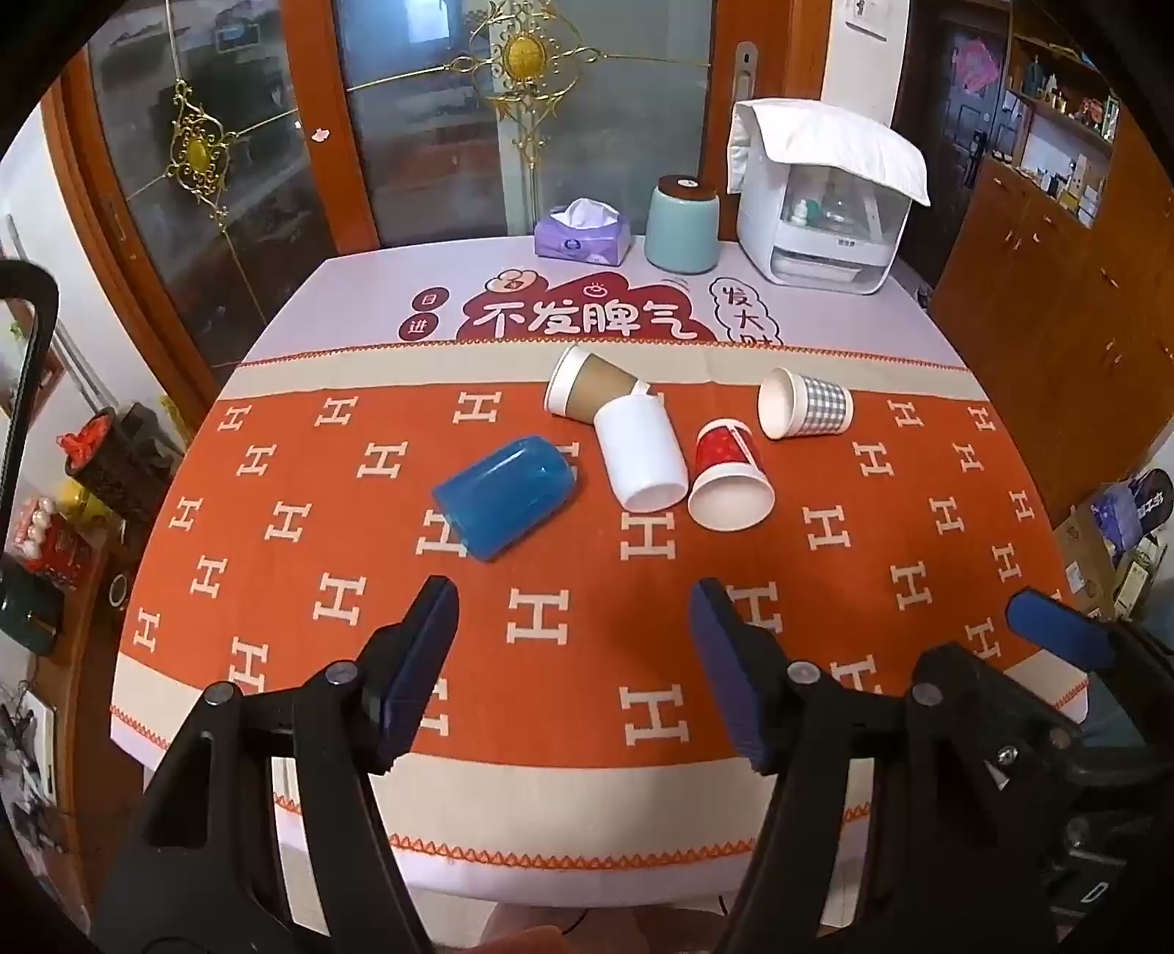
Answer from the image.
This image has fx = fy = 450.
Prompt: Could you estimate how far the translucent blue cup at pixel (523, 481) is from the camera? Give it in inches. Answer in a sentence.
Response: The camera is separated from the translucent blue cup at pixel (523, 481) by 14.1 in.

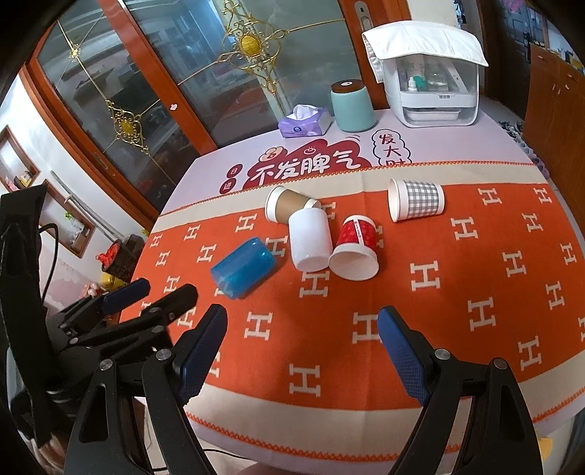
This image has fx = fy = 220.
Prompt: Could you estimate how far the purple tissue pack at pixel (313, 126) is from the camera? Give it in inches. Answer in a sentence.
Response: The camera is separated from the purple tissue pack at pixel (313, 126) by 22.5 in.

